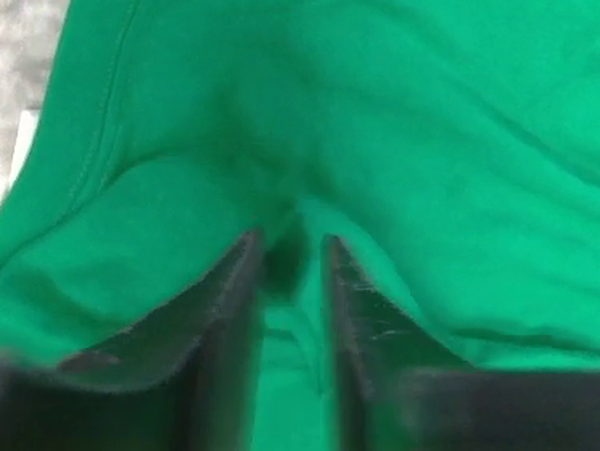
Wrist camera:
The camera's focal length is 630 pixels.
the green cloth @ (457, 26) forward offset from fingertips along the gripper's pointing direction: 12.6 cm
the green cloth @ (457, 26) L-R distance from jaws: Right by 6.1 cm
